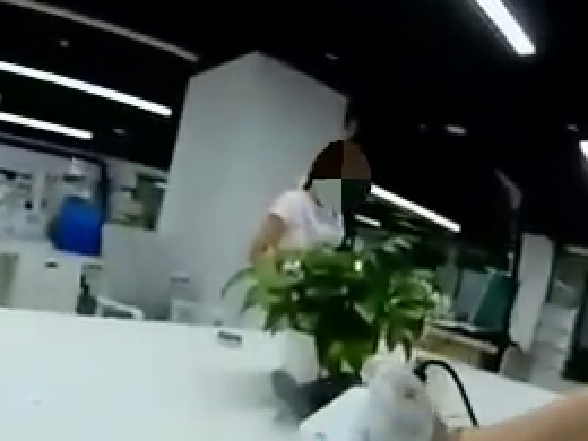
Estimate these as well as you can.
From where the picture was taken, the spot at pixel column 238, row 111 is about 2.76 m away.
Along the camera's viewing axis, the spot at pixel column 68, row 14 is 2.61 m out.
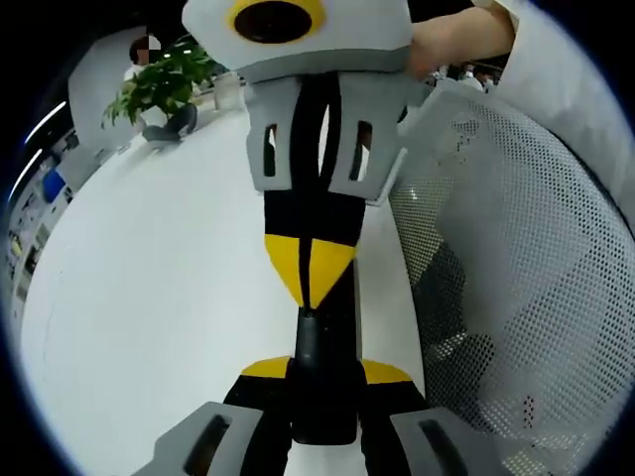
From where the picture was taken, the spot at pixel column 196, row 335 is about 0.14 m away.
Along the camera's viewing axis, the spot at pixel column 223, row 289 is 0.17 m out.
